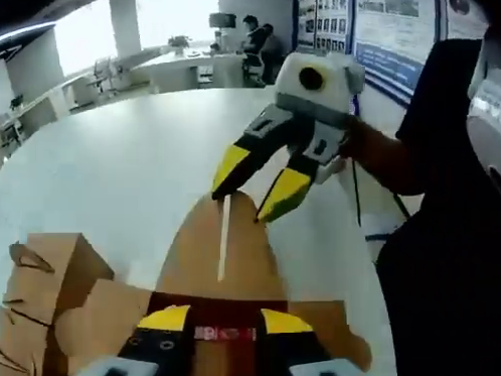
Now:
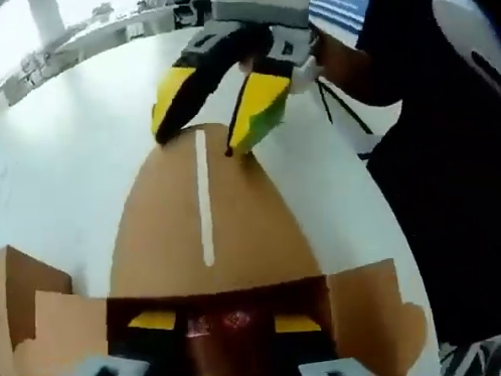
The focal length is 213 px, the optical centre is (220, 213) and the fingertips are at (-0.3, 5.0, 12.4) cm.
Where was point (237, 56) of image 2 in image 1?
[286, 142]
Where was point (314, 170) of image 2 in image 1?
[321, 245]
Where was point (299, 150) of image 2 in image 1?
[314, 226]
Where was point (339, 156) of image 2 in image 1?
[347, 237]
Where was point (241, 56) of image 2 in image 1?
[288, 143]
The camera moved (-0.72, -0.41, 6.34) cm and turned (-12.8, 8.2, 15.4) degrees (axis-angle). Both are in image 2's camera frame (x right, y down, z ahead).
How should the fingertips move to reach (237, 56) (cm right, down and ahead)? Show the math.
Match in image 1: (286, 142)
Lens distortion: too large to triangulate
Depth by eye ≈ 13.6 cm
Right of the camera ≈ 1.4 cm
Down from the camera ≈ -12.5 cm
Offset = (right, down, depth) - fingertips = (1.4, -12.5, 13.6) - (-0.3, 5.0, 12.4) = (1.7, -17.5, 1.2) cm
Between the fingers? no
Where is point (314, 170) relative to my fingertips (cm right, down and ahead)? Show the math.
Match in image 1: (321, 245)
Lens distortion: too large to triangulate
Depth by eye ≈ 21.2 cm
Right of the camera ≈ 10.2 cm
Down from the camera ≈ -4.7 cm
Offset = (right, down, depth) - fingertips = (10.2, -4.7, 21.2) - (-0.3, 5.0, 12.4) = (10.5, -9.7, 8.8) cm
Between the fingers? no
